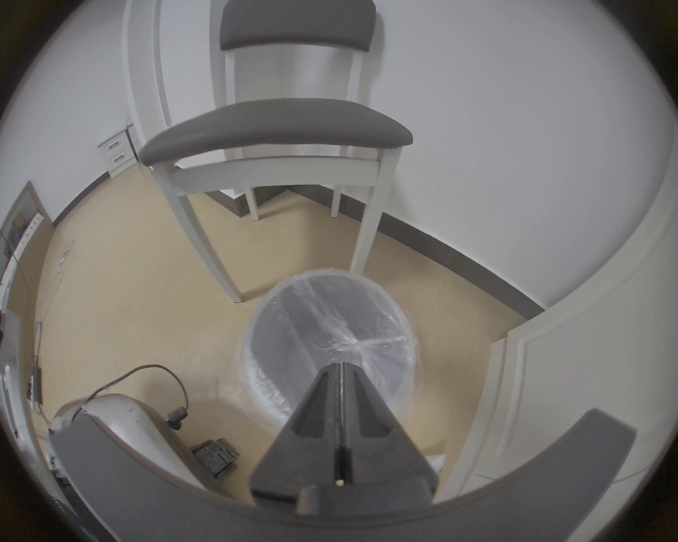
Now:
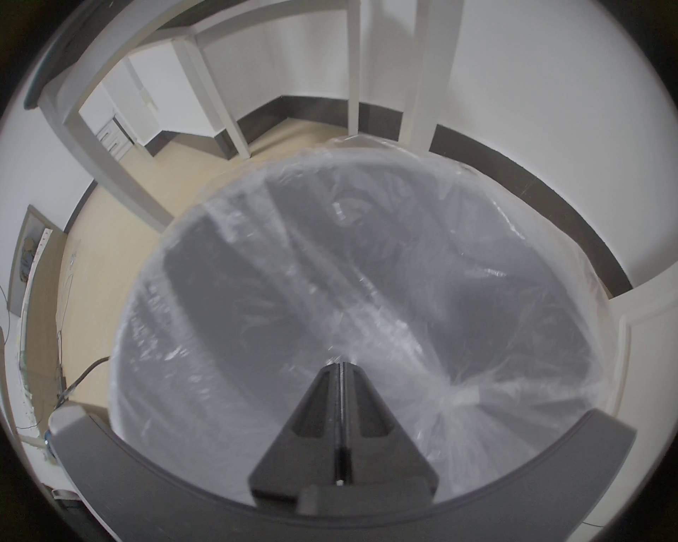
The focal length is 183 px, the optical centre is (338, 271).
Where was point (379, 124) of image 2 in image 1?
[351, 209]
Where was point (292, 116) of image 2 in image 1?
[292, 190]
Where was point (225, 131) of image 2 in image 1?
[243, 195]
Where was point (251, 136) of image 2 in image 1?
[260, 199]
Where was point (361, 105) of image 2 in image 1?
[342, 195]
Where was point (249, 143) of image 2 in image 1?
[258, 206]
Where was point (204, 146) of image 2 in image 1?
[220, 198]
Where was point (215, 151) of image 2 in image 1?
[231, 207]
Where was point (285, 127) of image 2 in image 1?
[286, 198]
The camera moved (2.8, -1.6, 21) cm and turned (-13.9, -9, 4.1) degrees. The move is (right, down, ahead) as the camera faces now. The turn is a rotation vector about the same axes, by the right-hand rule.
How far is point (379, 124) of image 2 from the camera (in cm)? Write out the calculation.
Match in image 1: (351, 209)
Lens distortion: too large to triangulate
Depth ≈ 41.3 cm
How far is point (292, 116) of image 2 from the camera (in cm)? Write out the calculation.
Match in image 1: (292, 190)
Lens distortion: too large to triangulate
Depth ≈ 52.9 cm
